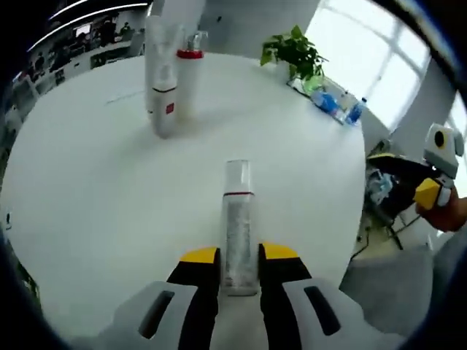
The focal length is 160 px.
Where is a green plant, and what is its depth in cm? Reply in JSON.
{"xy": [290, 47], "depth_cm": 57.2}
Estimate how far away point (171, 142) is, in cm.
22.3
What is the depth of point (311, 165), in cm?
29.8
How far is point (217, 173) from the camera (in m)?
0.212
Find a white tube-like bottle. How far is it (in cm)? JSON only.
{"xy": [238, 244], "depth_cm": 9.9}
